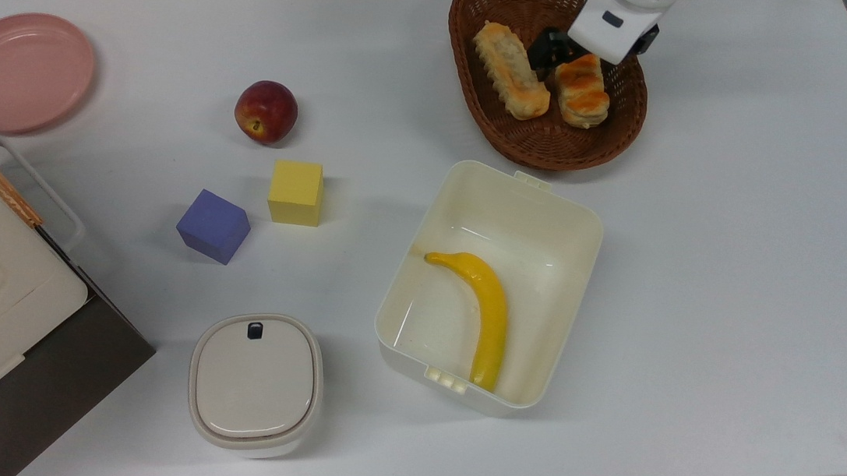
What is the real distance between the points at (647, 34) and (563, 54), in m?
0.100
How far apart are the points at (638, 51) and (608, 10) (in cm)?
18.8
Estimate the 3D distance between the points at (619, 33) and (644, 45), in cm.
17.1
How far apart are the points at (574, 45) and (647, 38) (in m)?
0.095
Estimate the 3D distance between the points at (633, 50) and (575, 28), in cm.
20.2
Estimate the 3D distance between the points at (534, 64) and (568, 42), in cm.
5.0
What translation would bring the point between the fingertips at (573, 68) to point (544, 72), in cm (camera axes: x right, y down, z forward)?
-4.5, 1.0, -2.7
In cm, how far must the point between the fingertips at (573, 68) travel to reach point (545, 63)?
7.2
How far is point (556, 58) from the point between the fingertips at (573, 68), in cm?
7.5
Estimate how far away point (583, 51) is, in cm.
83.7
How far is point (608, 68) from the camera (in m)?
0.920
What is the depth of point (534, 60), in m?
0.866
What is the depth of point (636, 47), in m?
0.877
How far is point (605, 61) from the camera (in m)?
0.925
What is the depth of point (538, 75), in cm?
90.8
